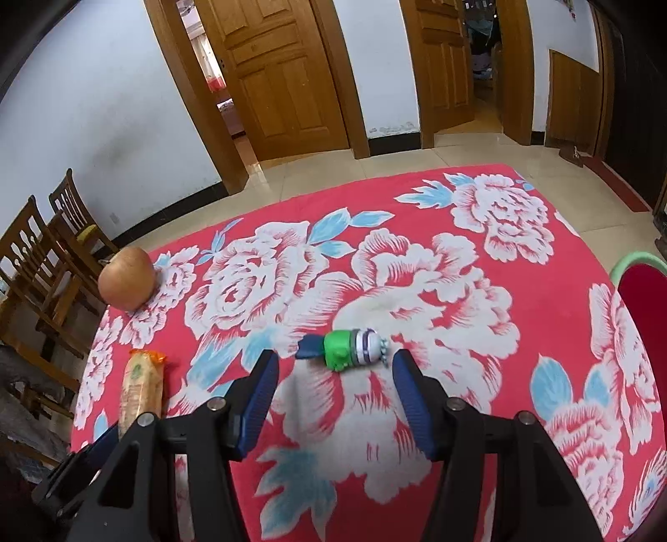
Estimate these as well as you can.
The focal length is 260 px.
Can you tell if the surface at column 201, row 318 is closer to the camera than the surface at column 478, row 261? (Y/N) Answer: N
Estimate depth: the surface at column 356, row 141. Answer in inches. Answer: 55.3 inches
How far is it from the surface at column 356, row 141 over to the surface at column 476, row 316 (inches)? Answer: 62.2 inches
